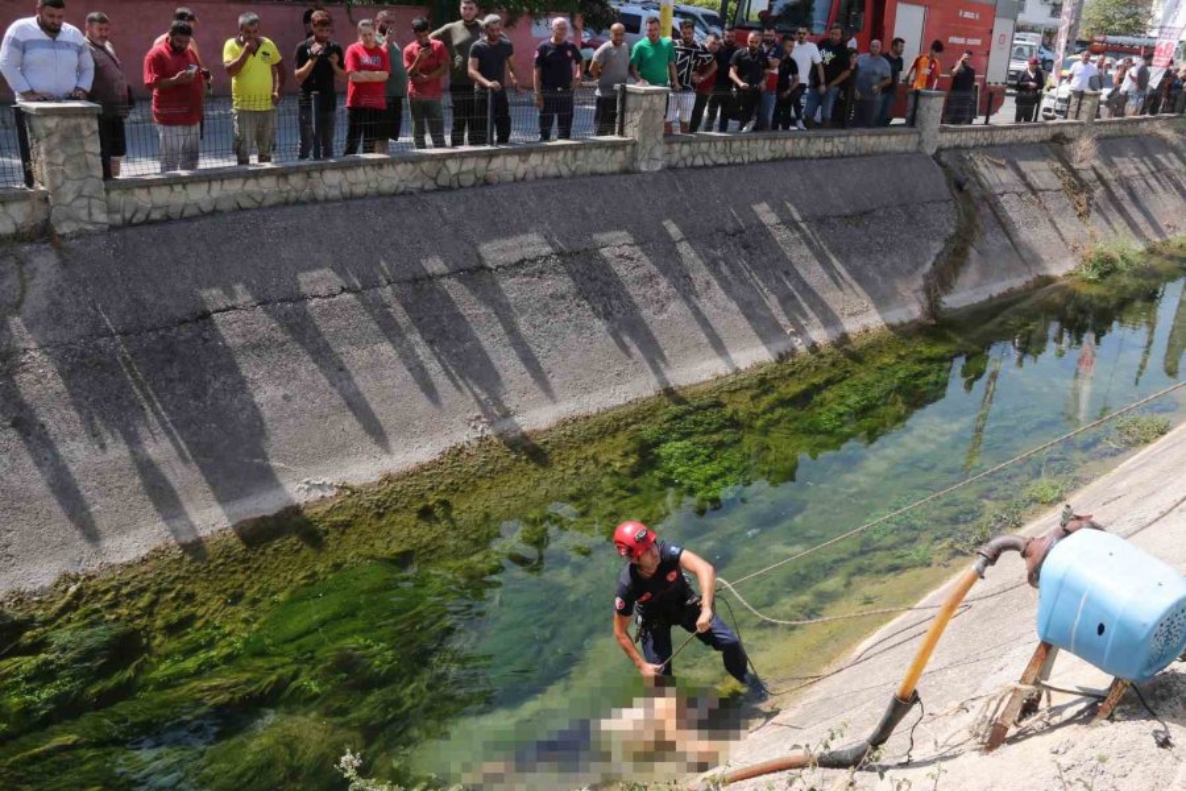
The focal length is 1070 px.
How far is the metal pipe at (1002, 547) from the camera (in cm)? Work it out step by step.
Edges: (982, 562), (1029, 538)
Physical size ≈ 27.5 cm
Size in pixels = sqrt((1029 - 982)^2 + (562 - 538)^2) = 53 px
Distance from the camera = focal length * physical size / size in pixels = 1070 * 27.5 / 53 = 555.2 cm
